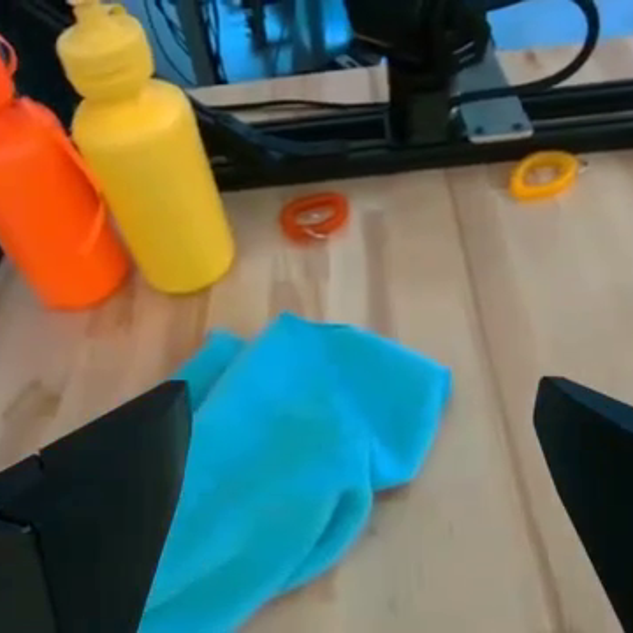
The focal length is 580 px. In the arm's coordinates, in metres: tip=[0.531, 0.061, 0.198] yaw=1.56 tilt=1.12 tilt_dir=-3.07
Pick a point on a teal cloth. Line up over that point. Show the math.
Teal cloth: at (319, 401)
Going straight down, the gripper lands: below the picture
Offset right in the picture: about -0.040 m
Offset up in the picture: about 0.112 m
Picture right, in the arm's axes = (cos(yaw), sin(yaw)) = (cos(1.56), sin(1.56)) = (0.011, 1.000)
Picture up, in the arm's axes = (-sin(yaw), cos(yaw)) = (-1.000, 0.011)
Move = offset right * picture right + offset up * picture up = -0.040 * (0.011, 1.000) + 0.112 * (-1.000, 0.011) = (-0.112, -0.039) m
New position = tip + move = (0.531, 0.061) + (-0.112, -0.039) = (0.419, 0.022) m
Distance to move = sqrt((-0.112)^2 + (-0.039)^2) = 0.119 m
Lined up to begin with (within 0.02 m)? 0.119 >= 0.02, so no
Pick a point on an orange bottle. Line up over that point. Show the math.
Orange bottle: at (14, 167)
Going straight down, the gripper lands: below the picture
Offset right in the picture: about -0.204 m
Offset up in the picture: about 0.228 m
Picture right, in the arm's axes = (cos(yaw), sin(yaw)) = (cos(1.56), sin(1.56)) = (0.011, 1.000)
Picture up, in the arm's axes = (-sin(yaw), cos(yaw)) = (-1.000, 0.011)
Move = offset right * picture right + offset up * picture up = -0.204 * (0.011, 1.000) + 0.228 * (-1.000, 0.011) = (-0.230, -0.201) m
New position = tip + move = (0.531, 0.061) + (-0.230, -0.201) = (0.301, -0.140) m
Distance to move = sqrt((-0.230)^2 + (-0.201)^2) = 0.305 m
Lined up to begin with (within 0.02 m)? 0.305 >= 0.02, so no
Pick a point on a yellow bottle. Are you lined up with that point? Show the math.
Yellow bottle: at (136, 132)
Going straight down, the gripper lands: below the picture
Offset right in the picture: about -0.129 m
Offset up in the picture: about 0.236 m
Picture right, in the arm's axes = (cos(yaw), sin(yaw)) = (cos(1.56), sin(1.56)) = (0.011, 1.000)
Picture up, in the arm's axes = (-sin(yaw), cos(yaw)) = (-1.000, 0.011)
Move = offset right * picture right + offset up * picture up = -0.129 * (0.011, 1.000) + 0.236 * (-1.000, 0.011) = (-0.237, -0.126) m
New position = tip + move = (0.531, 0.061) + (-0.237, -0.126) = (0.294, -0.065) m
Distance to move = sqrt((-0.237)^2 + (-0.126)^2) = 0.268 m
Lined up (within 0.02 m)? 0.268 >= 0.02, so no
